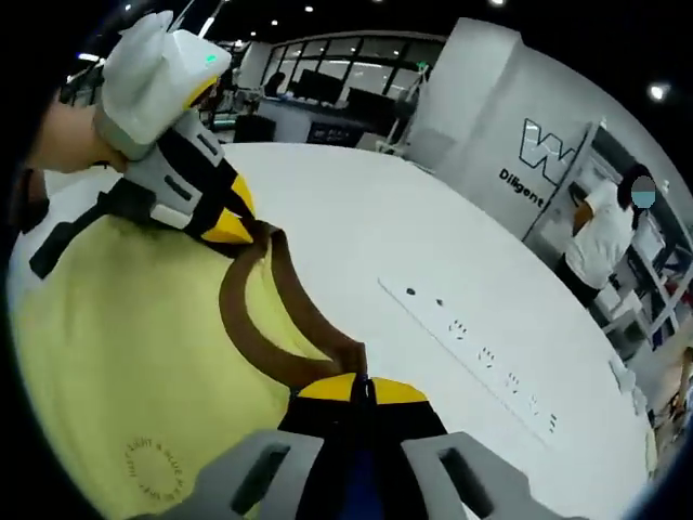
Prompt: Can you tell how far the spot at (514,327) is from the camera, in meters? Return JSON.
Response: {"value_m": 0.242}

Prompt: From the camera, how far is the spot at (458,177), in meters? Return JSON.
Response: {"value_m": 2.060}

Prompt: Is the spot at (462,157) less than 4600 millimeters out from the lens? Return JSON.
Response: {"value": true}

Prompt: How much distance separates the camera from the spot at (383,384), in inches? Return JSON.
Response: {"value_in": 3.9}

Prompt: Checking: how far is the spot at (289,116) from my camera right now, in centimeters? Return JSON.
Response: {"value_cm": 163.5}

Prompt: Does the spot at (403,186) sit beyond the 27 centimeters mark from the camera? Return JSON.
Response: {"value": true}

